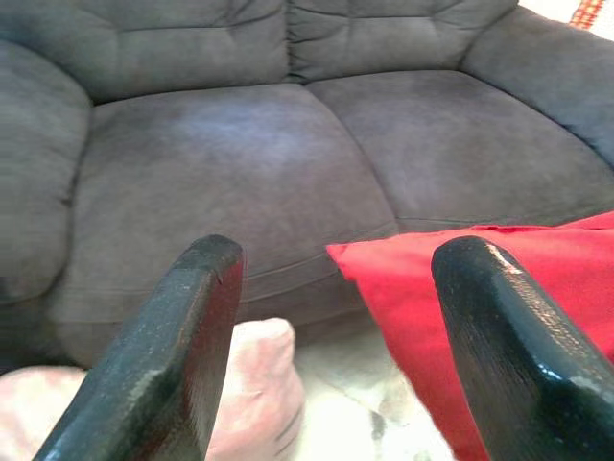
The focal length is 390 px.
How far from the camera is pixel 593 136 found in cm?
78.8

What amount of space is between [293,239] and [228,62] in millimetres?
503

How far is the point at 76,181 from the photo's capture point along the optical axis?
22.83 inches

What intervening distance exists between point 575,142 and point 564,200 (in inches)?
6.25

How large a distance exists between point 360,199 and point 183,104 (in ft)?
1.404

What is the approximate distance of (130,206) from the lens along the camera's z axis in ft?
1.788

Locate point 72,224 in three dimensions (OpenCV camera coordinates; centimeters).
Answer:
(-32.2, -0.4, 52.2)

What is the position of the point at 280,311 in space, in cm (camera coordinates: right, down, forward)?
(-4.5, 13.1, 59.9)

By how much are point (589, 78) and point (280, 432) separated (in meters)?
0.941

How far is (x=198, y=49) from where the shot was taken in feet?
2.708

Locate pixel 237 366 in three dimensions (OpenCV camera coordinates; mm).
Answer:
(-99, 192, 529)

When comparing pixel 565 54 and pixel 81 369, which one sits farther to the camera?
pixel 565 54

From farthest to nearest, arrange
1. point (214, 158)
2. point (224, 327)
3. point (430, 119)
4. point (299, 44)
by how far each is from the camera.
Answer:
1. point (299, 44)
2. point (430, 119)
3. point (214, 158)
4. point (224, 327)

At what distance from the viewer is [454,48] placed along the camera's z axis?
0.998 meters

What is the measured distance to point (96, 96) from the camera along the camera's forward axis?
0.799 metres

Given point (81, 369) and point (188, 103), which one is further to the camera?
point (188, 103)

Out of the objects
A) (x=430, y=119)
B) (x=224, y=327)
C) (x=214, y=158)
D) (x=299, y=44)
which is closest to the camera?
(x=224, y=327)

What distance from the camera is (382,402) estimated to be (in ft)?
2.633

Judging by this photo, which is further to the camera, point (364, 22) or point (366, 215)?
point (364, 22)

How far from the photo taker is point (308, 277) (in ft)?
1.900

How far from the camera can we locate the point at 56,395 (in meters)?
0.482

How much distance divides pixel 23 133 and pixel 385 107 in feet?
2.055

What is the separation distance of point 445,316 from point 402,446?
30.52 inches
